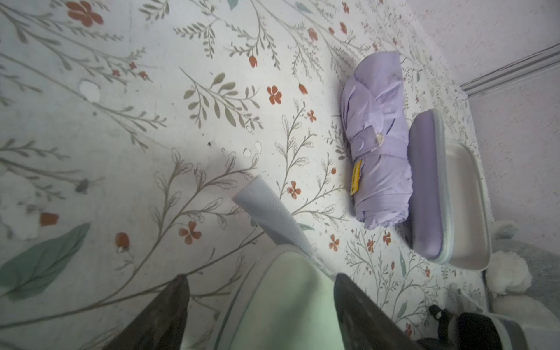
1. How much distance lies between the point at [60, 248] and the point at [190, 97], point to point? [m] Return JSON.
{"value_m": 0.096}
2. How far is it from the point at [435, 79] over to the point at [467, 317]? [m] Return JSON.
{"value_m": 0.402}
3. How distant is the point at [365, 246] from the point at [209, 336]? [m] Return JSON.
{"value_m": 0.156}
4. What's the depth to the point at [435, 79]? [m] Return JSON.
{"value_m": 0.408}
